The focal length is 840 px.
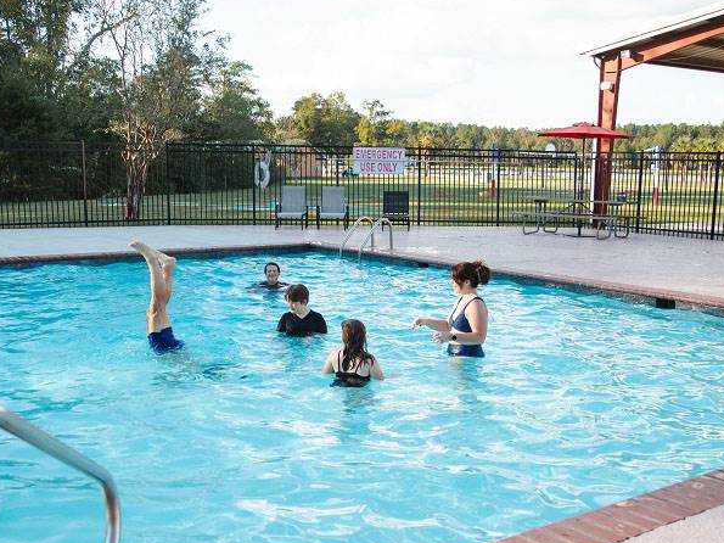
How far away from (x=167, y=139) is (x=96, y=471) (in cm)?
2611

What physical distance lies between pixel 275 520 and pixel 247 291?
7.04 m

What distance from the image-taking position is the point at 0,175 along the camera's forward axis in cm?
2780

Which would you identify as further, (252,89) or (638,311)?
(252,89)

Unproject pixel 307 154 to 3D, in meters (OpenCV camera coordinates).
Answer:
(-1.27, -2.69, 19.70)

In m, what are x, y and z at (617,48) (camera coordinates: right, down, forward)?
(5.43, -4.72, 18.27)

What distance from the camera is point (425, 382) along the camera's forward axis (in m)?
7.26

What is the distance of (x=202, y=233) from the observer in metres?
17.4

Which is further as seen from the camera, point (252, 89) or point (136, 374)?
point (252, 89)

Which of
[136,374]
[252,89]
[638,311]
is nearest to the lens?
[136,374]

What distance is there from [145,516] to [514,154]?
1585 cm

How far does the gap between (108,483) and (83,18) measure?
30848mm

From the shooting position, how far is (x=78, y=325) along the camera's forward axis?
9.52 meters

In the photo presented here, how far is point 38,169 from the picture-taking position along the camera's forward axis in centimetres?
2917

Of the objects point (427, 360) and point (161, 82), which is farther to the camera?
point (161, 82)

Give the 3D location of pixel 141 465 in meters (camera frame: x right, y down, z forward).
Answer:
(-1.46, 1.29, 5.52)

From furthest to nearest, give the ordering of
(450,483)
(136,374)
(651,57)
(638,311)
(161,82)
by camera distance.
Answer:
(161,82)
(651,57)
(638,311)
(136,374)
(450,483)

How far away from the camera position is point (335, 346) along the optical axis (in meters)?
8.41

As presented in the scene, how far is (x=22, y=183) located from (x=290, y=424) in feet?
80.9

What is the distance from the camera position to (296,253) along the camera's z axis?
50.6 ft

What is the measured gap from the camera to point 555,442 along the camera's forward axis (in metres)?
5.92

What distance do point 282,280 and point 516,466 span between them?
7.51 m

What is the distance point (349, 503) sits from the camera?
4964 mm
